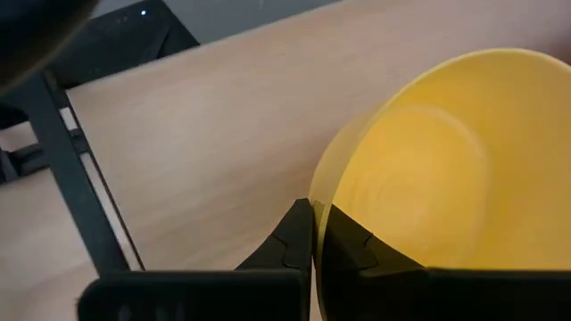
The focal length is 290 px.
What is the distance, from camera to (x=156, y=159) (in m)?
0.140

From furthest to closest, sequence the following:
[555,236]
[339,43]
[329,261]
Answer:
[339,43]
[555,236]
[329,261]

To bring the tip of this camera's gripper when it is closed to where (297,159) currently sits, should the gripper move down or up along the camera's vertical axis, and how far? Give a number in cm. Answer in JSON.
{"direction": "up", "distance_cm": 2.1}

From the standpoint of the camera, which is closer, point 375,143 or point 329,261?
point 329,261

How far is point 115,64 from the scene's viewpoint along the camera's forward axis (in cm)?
57.8

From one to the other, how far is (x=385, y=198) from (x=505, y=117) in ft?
0.198

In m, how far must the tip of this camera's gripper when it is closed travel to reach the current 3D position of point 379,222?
0.043

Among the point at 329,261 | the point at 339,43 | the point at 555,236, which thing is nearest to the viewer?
the point at 329,261

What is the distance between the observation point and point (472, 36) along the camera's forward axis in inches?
6.79

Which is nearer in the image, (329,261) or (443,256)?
(329,261)

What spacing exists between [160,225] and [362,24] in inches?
5.94

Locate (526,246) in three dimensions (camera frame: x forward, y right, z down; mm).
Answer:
(130, 109, 38)

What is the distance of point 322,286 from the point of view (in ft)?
0.283

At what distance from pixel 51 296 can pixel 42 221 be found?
6.8cm

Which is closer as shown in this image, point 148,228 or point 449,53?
point 148,228

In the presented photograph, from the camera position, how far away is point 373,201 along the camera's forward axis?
0.134 meters

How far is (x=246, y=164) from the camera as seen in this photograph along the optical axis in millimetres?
148

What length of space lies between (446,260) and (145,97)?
0.167 meters

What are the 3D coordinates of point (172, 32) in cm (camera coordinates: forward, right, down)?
(60.5, -24.2, -27.6)

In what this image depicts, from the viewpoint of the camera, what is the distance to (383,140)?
0.129 meters

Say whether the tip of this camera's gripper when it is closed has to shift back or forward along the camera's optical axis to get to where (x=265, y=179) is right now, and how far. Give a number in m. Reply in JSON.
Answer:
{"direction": "forward", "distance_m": 0.040}

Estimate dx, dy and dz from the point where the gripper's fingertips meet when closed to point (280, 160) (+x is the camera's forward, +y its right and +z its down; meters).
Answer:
(0.041, -0.014, -0.020)

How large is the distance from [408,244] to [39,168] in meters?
0.302

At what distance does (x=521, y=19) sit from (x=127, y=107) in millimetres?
236

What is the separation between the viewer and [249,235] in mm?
147

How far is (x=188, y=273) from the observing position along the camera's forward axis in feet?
0.117

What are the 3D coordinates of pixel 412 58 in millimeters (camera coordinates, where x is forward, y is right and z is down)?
(165, 72, -60)
